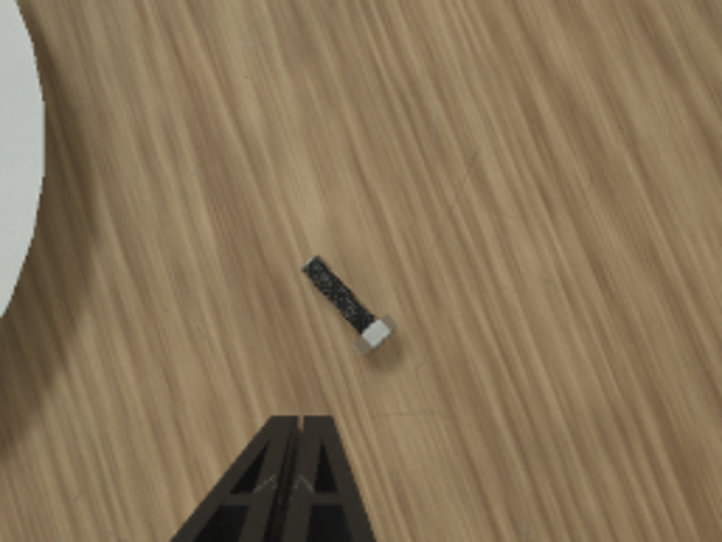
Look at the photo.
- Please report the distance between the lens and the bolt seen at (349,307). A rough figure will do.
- 19cm.
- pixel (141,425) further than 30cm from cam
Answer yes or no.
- No.
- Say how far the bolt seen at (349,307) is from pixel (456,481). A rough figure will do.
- 5cm.
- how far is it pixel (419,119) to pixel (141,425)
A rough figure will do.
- 10cm.
